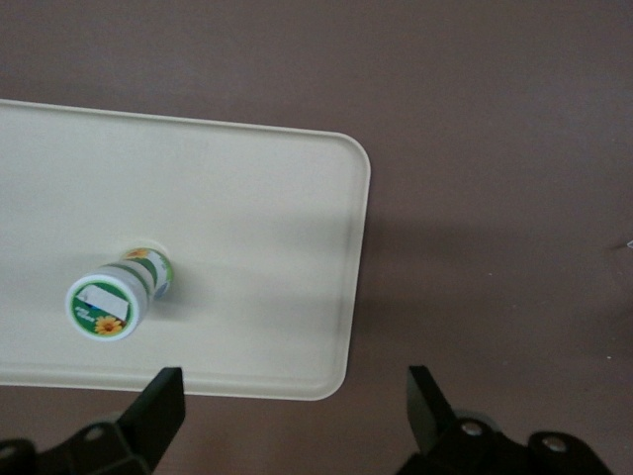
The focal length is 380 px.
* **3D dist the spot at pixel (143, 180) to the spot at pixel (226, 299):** 13 cm
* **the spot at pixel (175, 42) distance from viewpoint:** 32 cm
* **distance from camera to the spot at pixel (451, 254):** 38 cm
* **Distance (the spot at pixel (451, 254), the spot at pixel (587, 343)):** 19 cm
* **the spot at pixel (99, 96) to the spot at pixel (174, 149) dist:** 8 cm
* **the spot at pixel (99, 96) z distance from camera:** 33 cm
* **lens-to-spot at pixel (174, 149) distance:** 34 cm
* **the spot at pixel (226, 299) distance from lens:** 37 cm
